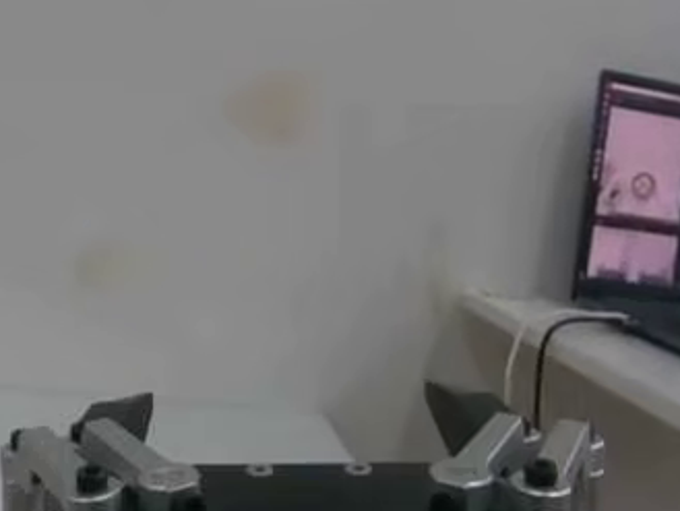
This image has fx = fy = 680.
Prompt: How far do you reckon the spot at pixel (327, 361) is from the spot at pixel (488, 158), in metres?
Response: 0.288 m

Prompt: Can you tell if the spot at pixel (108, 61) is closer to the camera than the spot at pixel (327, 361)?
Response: yes

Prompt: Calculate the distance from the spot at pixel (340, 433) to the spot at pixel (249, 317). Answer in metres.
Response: 0.176 m

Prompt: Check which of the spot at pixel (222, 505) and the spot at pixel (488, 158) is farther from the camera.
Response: the spot at pixel (488, 158)

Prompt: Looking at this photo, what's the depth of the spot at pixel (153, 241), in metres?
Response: 0.682 m

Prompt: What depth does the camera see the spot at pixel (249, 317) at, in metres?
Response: 0.727 m

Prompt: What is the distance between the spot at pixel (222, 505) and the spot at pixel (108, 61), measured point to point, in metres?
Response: 0.581 m

